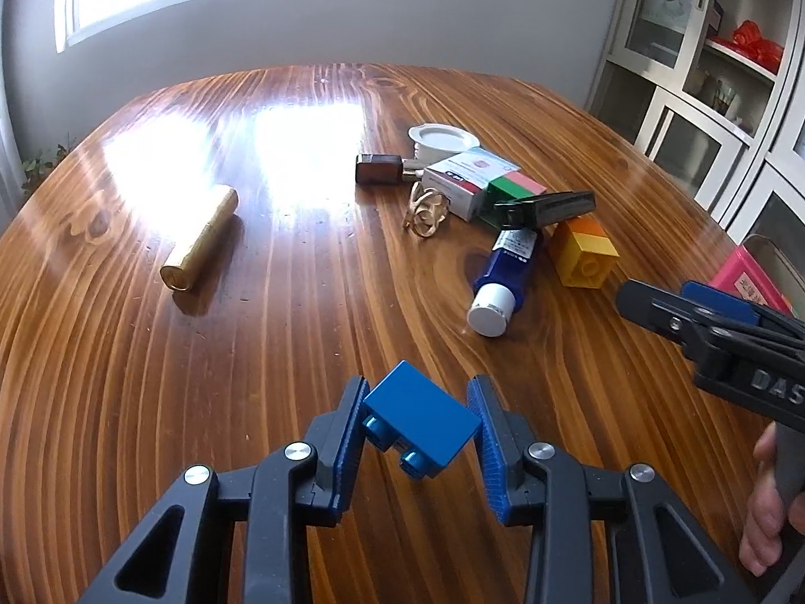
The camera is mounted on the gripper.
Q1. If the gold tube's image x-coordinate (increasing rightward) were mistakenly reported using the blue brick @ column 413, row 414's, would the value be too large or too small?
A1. too large

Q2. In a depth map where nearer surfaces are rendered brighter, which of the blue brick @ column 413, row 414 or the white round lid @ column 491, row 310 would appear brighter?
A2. the blue brick

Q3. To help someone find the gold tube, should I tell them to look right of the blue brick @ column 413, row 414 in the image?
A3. no

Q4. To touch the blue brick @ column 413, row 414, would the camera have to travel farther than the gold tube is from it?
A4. no

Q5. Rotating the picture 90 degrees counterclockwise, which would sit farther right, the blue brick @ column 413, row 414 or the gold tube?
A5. the blue brick

